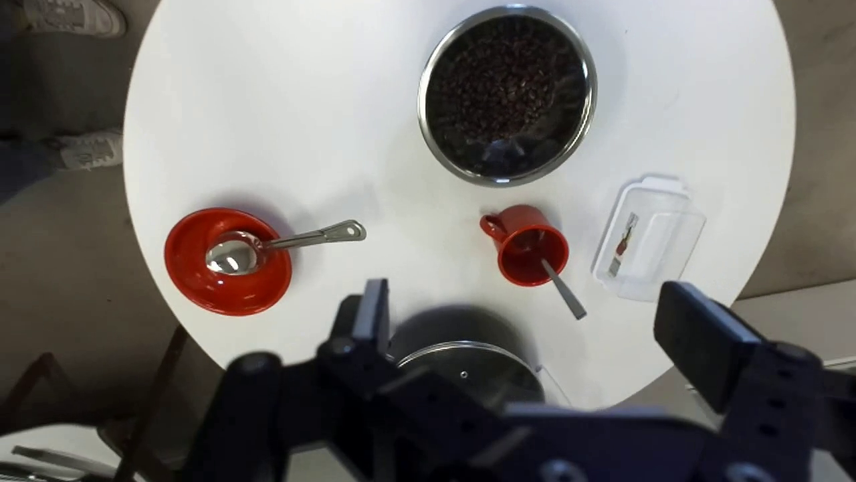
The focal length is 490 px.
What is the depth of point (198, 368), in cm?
180.8
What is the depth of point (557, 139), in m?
0.595
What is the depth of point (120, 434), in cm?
131.2
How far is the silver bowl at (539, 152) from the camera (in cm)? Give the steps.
Real size ≈ 19.9 cm
Edge pixels: (418, 96), (596, 96)
Size in pixels = 596 − 418 = 178 px
Depth = focal length × real size / size in pixels = 490 × 19.9 / 178 = 54.8 cm
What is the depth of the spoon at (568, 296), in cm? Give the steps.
Real size ≈ 9.4 cm
Edge pixels: (543, 259), (582, 317)
Size in pixels = √((582 − 543)² + (317 − 259)²) = 70 px
Depth = focal length × real size / size in pixels = 490 × 9.4 / 70 = 65.8 cm
